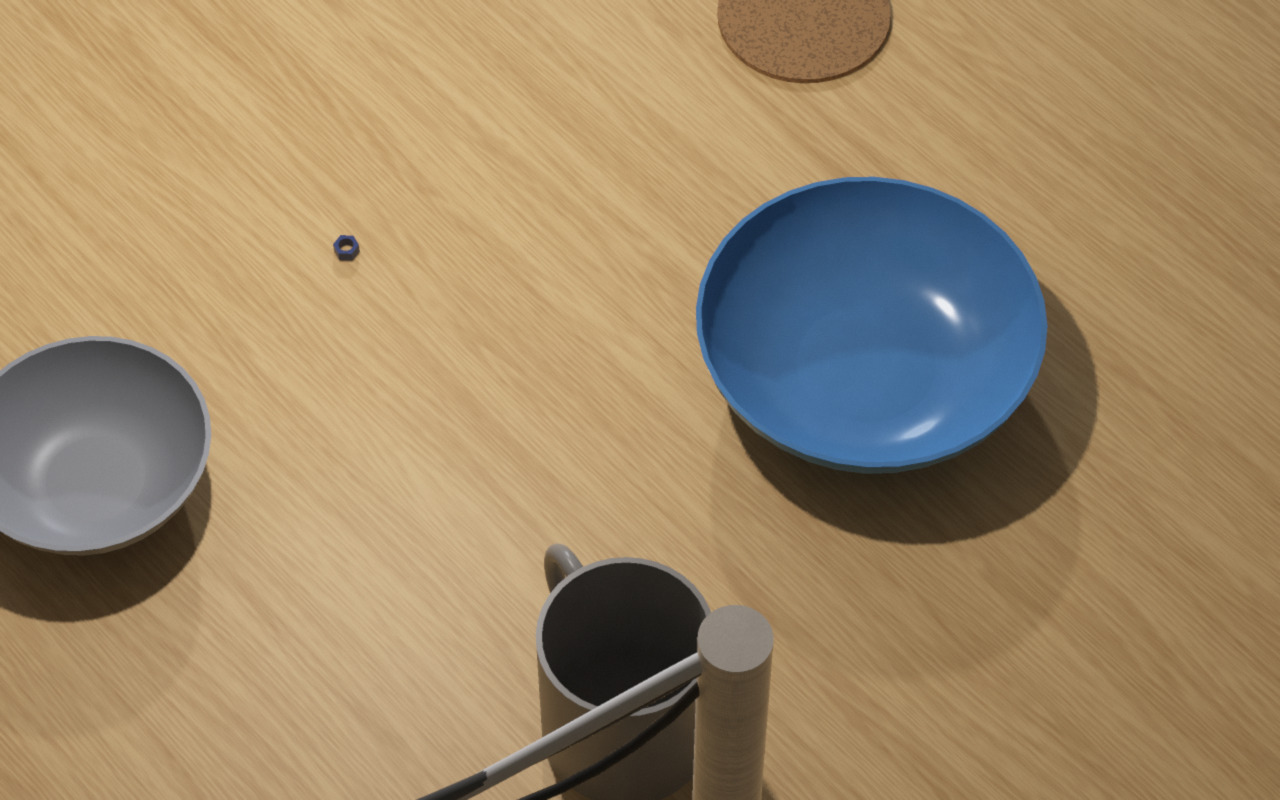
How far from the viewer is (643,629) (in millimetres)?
1528

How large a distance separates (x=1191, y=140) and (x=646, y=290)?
335mm

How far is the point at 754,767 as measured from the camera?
119.7 cm

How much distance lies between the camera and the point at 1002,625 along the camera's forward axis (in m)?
1.567

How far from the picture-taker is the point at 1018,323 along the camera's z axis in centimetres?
163.6

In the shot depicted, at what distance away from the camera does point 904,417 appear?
163.2 cm

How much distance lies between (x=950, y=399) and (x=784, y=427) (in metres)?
0.095

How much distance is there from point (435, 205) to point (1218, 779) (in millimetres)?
548

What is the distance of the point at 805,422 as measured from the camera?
1629 mm

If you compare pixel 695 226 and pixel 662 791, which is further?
pixel 695 226

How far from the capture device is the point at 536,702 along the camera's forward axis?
1543mm

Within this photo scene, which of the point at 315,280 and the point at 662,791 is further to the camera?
the point at 315,280

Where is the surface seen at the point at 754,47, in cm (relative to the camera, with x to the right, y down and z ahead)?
(6.8, -20.9, 177.2)

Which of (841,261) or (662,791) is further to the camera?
(841,261)

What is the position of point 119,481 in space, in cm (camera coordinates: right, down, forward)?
(-28.0, 4.4, 161.0)

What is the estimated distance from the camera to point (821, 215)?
167.3 cm

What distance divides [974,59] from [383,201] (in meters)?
0.361
